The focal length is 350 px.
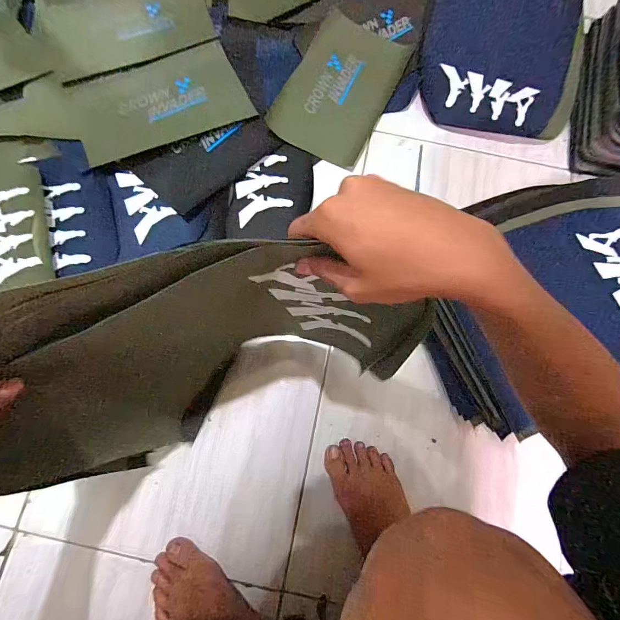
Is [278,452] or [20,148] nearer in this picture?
[278,452]

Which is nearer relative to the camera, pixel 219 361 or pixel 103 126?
pixel 219 361

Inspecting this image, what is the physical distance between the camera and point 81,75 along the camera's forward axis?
65.6 cm

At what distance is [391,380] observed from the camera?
57.2cm

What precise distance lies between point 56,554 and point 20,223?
0.532 m

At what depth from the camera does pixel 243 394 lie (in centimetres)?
55.4

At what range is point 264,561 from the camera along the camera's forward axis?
494mm

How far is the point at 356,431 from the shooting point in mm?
549

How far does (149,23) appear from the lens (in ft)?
2.283

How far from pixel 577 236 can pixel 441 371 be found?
1.134 ft

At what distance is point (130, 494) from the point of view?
19.82 inches

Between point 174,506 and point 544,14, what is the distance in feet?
3.716

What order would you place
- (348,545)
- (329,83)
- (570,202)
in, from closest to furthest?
1. (348,545)
2. (570,202)
3. (329,83)

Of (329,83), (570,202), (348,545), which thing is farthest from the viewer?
(329,83)

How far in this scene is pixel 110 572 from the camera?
1.587ft

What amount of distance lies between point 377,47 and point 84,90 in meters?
0.568

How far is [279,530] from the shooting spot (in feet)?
1.665

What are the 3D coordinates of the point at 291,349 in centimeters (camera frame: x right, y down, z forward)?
(-3.0, 6.5, 56.8)

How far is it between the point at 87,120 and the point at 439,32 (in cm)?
69.4

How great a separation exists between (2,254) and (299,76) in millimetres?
614

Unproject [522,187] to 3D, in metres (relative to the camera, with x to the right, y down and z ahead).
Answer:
(0.389, -0.224, 0.643)

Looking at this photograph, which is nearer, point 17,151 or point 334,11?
point 17,151

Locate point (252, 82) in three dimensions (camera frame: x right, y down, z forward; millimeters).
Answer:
(-111, -436, 674)
